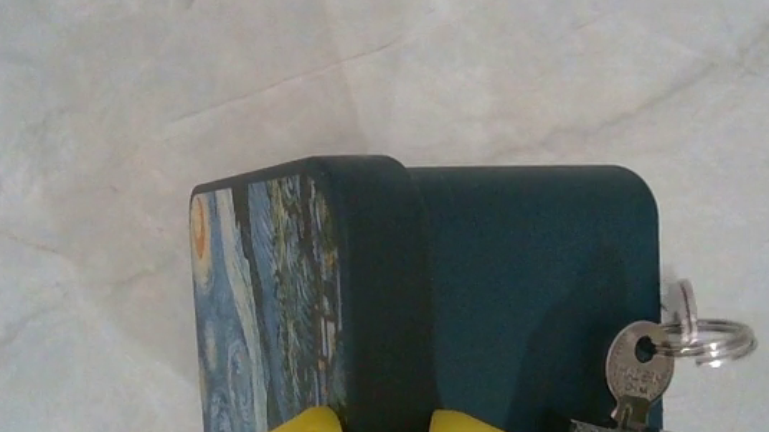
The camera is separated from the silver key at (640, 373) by 10.1cm.
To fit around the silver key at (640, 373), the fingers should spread 1.2cm.
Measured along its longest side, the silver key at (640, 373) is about 1.9cm.
